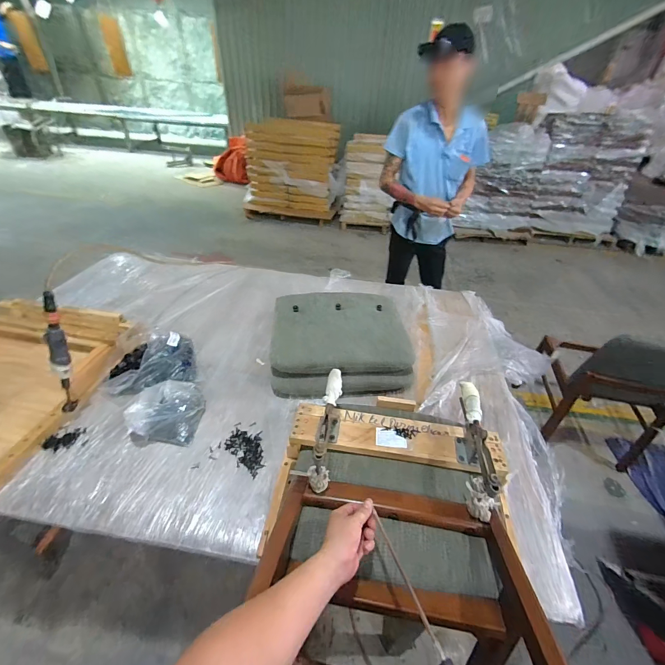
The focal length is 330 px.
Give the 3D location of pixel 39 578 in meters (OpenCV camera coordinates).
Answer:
(-1.053, 0.886, 1.188)

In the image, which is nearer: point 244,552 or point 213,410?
point 244,552

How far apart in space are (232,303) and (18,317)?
0.71 metres

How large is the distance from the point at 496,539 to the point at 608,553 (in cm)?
115.2

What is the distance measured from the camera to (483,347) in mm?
1177

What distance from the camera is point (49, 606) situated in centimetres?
117.3

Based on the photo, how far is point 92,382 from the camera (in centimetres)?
96.6

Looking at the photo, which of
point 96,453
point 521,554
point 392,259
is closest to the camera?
point 521,554

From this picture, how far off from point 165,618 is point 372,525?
1166 millimetres

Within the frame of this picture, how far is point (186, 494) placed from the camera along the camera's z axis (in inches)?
29.59

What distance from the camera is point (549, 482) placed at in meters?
0.84

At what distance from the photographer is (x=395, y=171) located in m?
1.59

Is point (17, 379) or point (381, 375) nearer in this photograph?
point (381, 375)

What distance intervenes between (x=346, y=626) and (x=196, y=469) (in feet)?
2.62

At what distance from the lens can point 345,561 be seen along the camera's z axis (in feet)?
1.61

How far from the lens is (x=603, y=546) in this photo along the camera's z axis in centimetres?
127.8

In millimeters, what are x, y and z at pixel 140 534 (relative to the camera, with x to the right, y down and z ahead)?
(-401, 423, 688)

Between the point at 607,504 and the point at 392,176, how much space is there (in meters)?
1.79

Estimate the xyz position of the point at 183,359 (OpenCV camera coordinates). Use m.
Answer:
(-0.464, 0.084, 1.026)

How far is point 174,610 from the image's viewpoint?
1.20 metres

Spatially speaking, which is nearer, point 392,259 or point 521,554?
point 521,554

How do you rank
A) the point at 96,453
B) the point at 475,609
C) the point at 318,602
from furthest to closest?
1. the point at 96,453
2. the point at 475,609
3. the point at 318,602

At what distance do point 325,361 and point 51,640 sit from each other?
1276 mm
